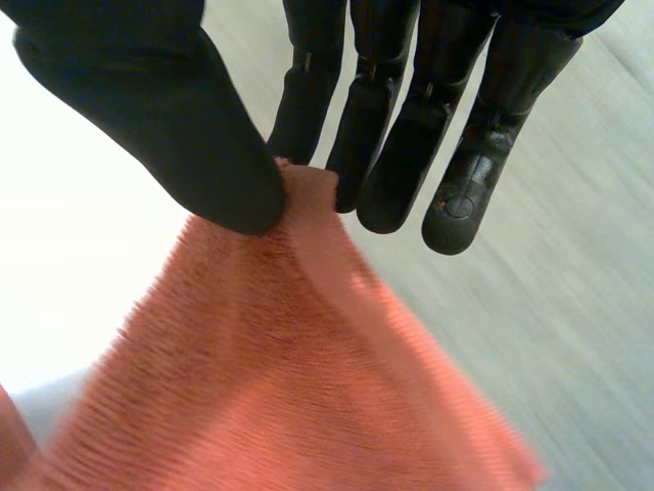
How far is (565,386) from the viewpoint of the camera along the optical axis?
0.528m

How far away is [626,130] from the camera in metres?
0.495

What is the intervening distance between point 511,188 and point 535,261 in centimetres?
10.1

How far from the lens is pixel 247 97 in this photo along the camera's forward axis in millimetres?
600

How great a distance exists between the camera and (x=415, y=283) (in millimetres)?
563

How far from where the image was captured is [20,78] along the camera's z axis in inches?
19.20

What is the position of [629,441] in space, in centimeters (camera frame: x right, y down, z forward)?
(39.6, 25.7, 51.5)

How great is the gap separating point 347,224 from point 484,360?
0.266m

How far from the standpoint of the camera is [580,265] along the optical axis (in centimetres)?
51.6

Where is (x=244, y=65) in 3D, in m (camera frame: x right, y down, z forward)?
(-0.117, -0.262, 0.596)

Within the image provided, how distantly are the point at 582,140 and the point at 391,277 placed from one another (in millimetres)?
301

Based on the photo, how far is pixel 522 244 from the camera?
53.0cm

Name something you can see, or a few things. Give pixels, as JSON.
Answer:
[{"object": "towel", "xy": [286, 378]}]

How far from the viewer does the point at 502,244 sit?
535 millimetres

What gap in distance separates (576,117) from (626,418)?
0.393 m
